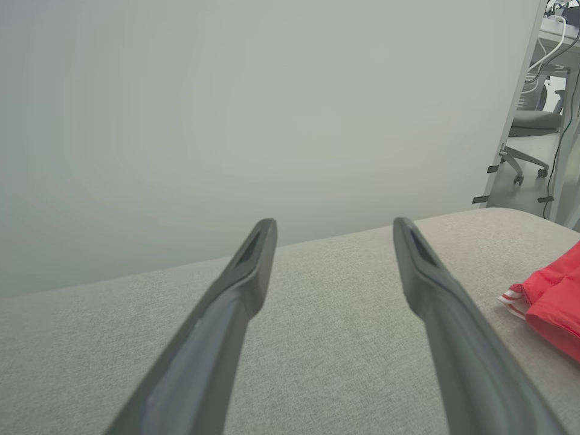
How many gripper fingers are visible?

There are two gripper fingers.

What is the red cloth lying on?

the grey speckled surface

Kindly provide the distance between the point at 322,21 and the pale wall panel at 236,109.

Roughly 0.193 m.

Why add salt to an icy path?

Salt lowers the freezing point of water, so it helps the ice melt.

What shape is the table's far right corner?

The corner is rounded.

